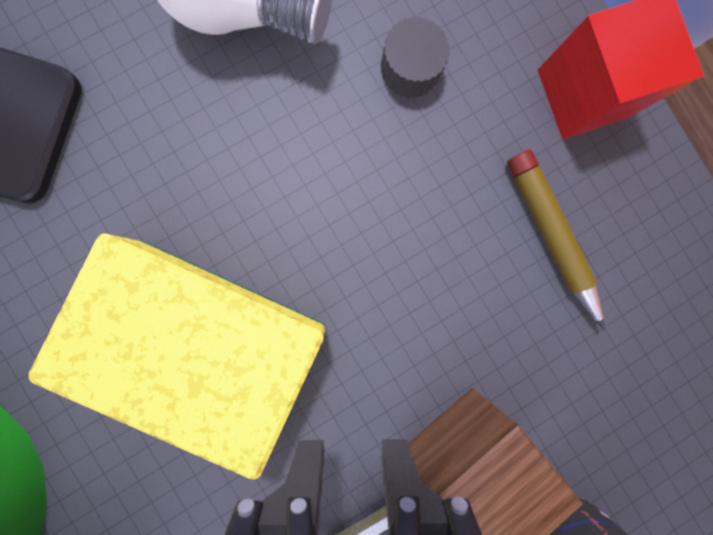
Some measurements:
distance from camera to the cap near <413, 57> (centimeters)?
17 centimeters
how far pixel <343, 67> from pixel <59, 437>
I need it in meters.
0.23 meters
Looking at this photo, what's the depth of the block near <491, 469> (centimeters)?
14 centimeters
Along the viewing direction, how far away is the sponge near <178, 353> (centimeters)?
15 centimeters
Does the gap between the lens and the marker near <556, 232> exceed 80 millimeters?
yep
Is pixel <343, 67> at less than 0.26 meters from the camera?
yep
